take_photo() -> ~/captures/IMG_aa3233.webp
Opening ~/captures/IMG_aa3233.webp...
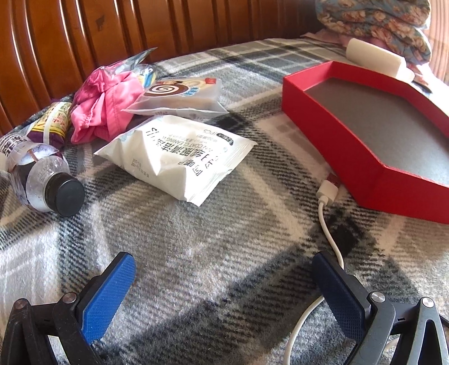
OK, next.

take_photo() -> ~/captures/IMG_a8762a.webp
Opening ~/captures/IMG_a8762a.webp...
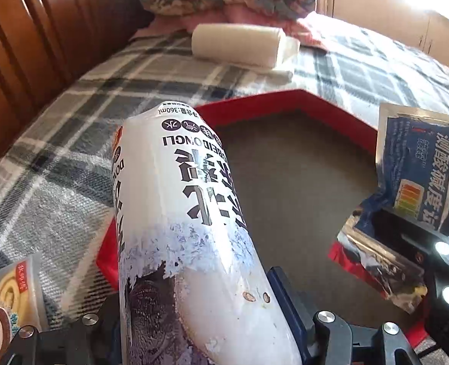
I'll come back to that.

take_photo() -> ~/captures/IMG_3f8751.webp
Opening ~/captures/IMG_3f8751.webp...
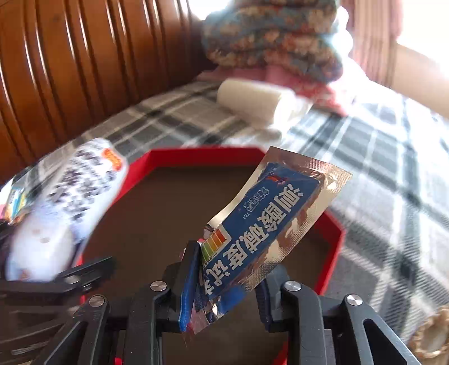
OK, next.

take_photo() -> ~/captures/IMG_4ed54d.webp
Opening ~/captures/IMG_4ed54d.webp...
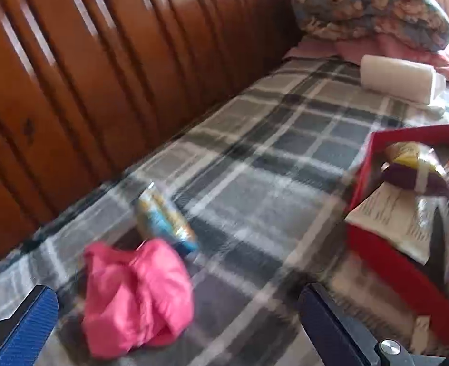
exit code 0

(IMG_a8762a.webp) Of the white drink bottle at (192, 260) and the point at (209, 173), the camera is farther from the point at (209, 173).
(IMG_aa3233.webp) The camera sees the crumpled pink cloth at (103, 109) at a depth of 15.0 centimetres.
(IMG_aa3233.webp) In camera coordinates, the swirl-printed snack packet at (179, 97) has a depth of 16.6 centimetres.
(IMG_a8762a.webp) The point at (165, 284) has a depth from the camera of 6.5 centimetres.
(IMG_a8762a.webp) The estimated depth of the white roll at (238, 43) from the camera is 35.1 centimetres.
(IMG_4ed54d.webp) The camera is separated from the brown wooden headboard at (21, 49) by 29.1 centimetres.
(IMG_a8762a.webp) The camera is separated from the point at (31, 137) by 30.4 centimetres.
